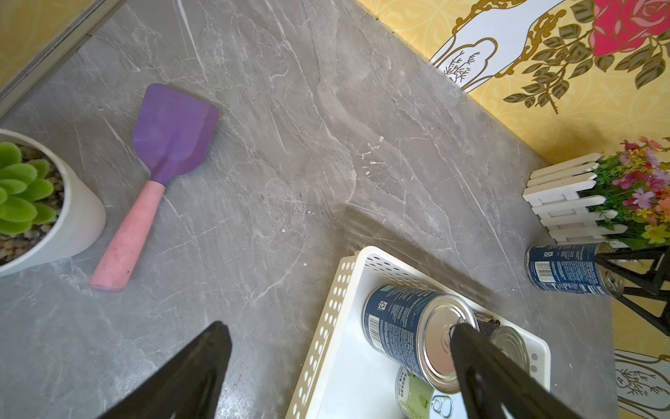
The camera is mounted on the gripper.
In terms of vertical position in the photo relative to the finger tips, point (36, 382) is further down.
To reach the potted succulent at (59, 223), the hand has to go left.
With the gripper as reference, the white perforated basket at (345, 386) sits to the right.
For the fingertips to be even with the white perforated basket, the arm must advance 10 centimetres.
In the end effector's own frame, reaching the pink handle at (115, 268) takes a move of 20 centimetres to the left, 5 centimetres down and 10 centimetres forward.
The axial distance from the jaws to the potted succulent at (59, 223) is 7 centimetres.
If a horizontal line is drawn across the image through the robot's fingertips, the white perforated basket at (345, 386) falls below it.
